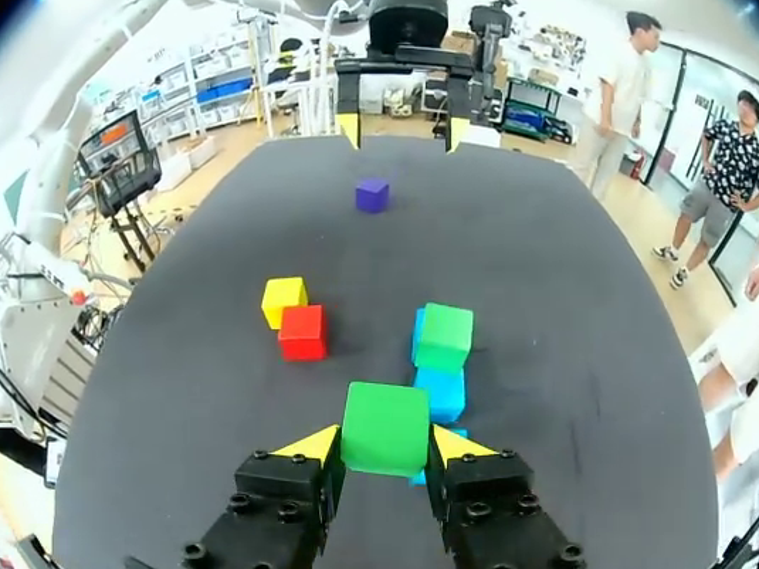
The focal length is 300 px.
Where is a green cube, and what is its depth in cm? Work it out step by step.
Position in the image: (385, 423)
Endpoints: (342, 423), (428, 436)
Apparent size = sqrt((428 - 342)^2 + (436 - 423)^2) = 87 px
Physical size: about 2.8 cm
Depth = focal length * physical size / apparent size = 300 * 2.8 / 87 = 9.7 cm
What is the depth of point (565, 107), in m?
2.753
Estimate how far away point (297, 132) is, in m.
2.533
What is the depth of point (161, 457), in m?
0.160
